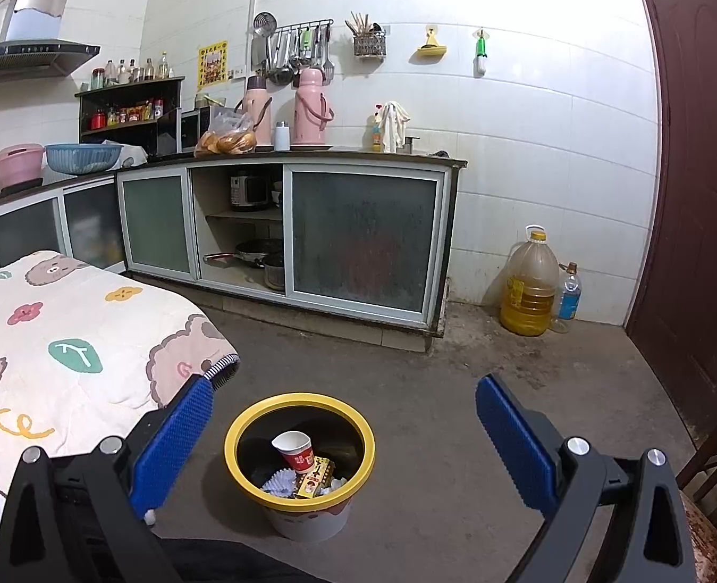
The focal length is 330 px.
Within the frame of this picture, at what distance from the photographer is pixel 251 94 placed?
4.443ft

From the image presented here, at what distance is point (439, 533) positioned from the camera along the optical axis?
592 mm

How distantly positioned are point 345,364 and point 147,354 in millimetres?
920

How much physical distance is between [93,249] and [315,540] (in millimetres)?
1815

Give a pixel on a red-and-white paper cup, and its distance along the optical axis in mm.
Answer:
(294, 450), 614 mm

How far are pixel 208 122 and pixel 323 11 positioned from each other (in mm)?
898

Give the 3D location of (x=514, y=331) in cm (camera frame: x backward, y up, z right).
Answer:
(-144.2, -19.5, 75.0)

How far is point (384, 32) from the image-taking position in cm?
122.5

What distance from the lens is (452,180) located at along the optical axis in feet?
3.211

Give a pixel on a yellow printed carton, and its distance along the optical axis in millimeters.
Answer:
(314, 476), 625 millimeters

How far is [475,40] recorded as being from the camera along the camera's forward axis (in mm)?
1178

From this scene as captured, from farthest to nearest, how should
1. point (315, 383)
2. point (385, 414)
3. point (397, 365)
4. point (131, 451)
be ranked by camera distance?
point (397, 365) > point (315, 383) > point (385, 414) > point (131, 451)

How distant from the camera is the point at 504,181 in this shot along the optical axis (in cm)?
143.1

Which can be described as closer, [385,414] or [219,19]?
[385,414]

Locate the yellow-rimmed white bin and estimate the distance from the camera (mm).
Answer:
(300, 519), 482 mm

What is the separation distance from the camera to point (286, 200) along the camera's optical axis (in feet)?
3.923

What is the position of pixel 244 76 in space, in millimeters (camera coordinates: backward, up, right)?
(-1549, 1277, -666)

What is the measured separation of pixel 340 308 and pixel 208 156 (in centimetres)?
86.6

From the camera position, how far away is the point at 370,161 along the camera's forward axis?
1.046 m

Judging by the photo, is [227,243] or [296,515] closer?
[296,515]
